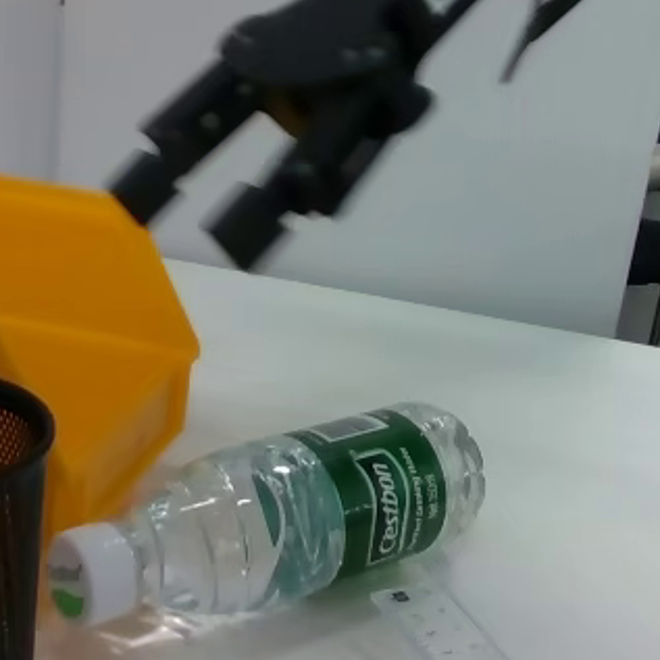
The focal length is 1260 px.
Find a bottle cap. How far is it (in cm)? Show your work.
Position in the image: (92, 559)
Endpoints: (84, 528), (103, 622)
Size in pixels = sqrt((103 - 84)**2 + (622 - 528)**2) = 96 px
True size ~ 3.0 cm
Depth = focal length * true size / size in pixels = 1260 * 3.0 / 96 = 39.4 cm
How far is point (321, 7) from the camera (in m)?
0.419
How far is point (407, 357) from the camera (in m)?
0.742
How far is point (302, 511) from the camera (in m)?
0.445
